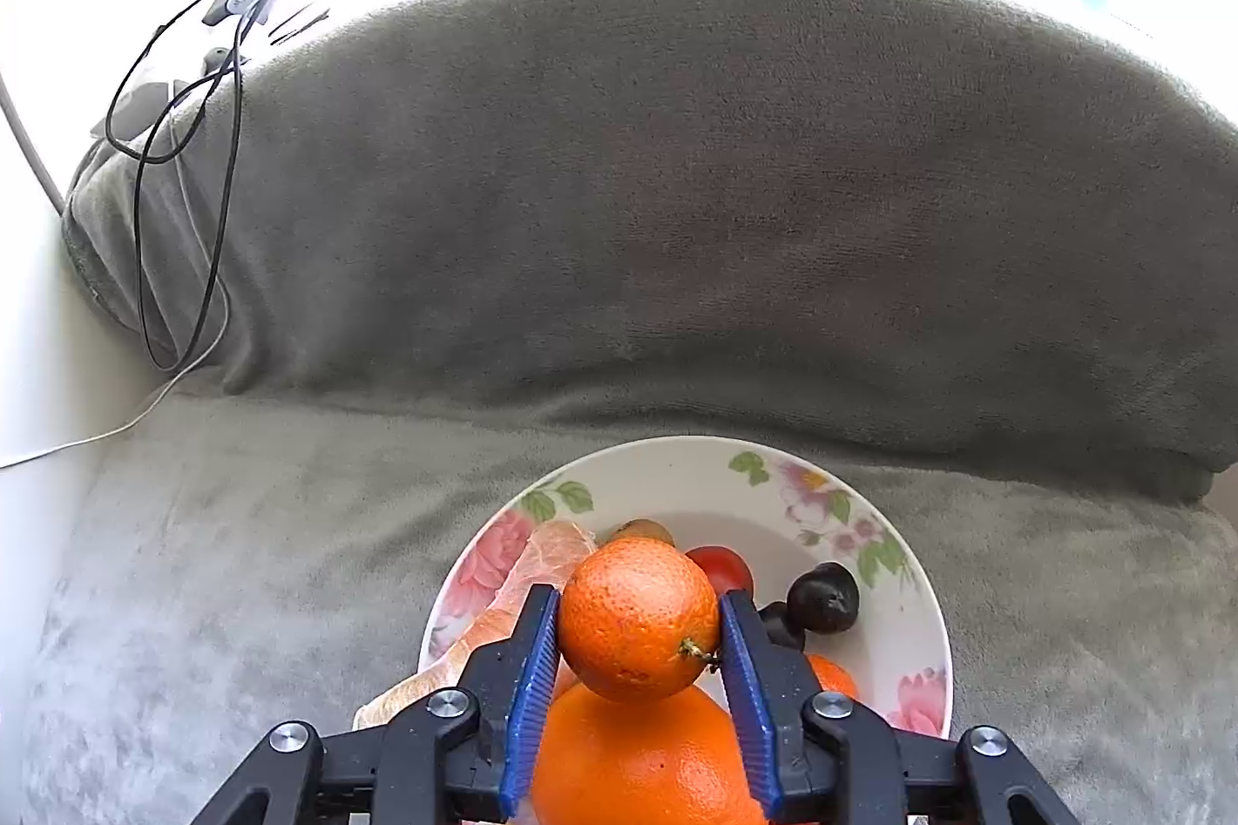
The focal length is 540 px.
hey which is further back, the red fruit at (722, 565) or the tangerine at (635, 613) -> Farther: the red fruit
hey which is further back, the plate at (683, 474) or the big orange at (644, 796) -> Farther: the plate
Do you know how wide the tangerine at (635, 613) is? No need to be exact. -> I'd put it at 34 mm.
